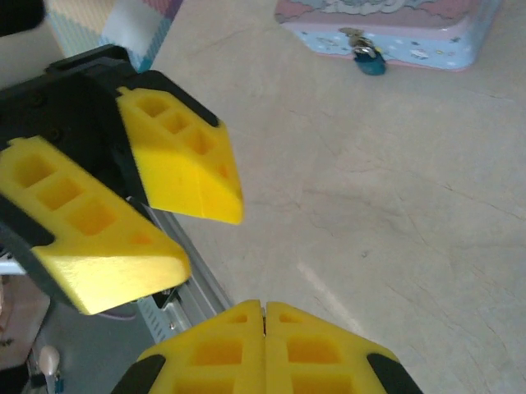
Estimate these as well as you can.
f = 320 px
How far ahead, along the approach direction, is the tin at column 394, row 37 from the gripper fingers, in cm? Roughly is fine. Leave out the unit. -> 22
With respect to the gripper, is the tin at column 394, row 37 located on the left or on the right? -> right
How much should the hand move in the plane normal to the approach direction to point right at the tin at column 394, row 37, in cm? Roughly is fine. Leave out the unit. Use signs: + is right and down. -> [11, -7]
